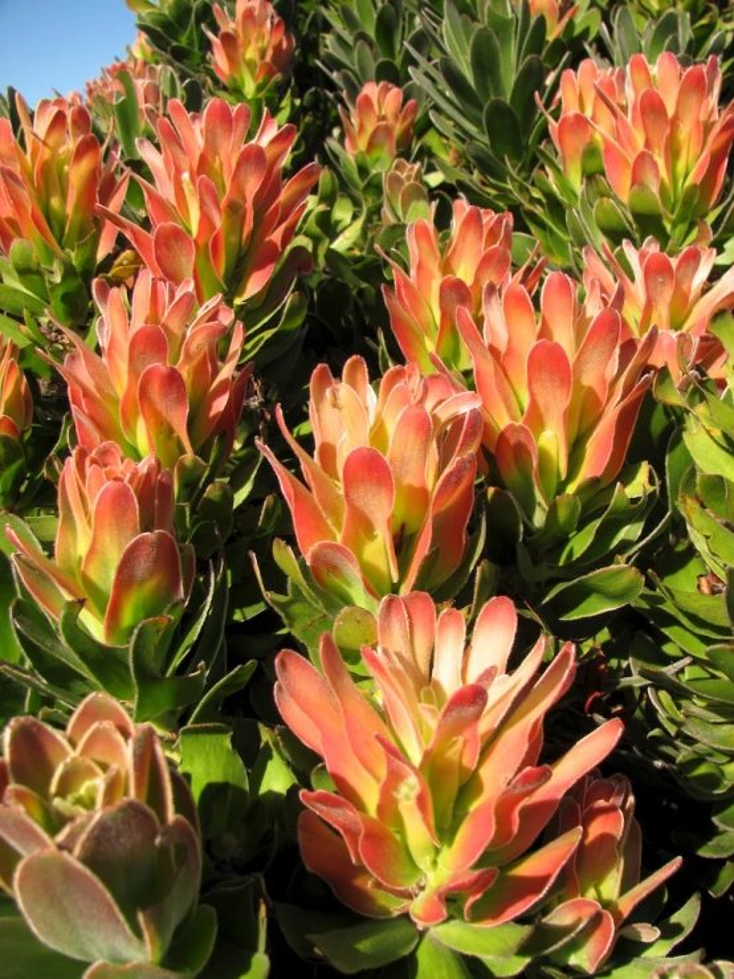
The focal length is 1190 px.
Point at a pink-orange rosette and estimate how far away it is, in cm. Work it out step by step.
Pixel: (435, 767)
Endpoints: (403, 598), (469, 921)
Span in the image = sqrt((469 - 403)**2 + (921 - 598)**2) = 330 px
True span ~ 9.4 cm
Depth = focal length * true span / span in the image = 1190 * 9.4 / 330 = 33.9 cm
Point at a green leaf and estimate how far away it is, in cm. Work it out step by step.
Pixel: (215, 778)
Endpoints: (202, 725), (228, 832)
Span in the image = sqrt((228 - 202)**2 + (832 - 725)**2) = 110 px
True span ~ 3.3 cm
Depth = focal length * true span / span in the image = 1190 * 3.3 / 110 = 35.7 cm
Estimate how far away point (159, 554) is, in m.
0.365
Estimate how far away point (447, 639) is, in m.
0.358
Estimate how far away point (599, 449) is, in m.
0.432
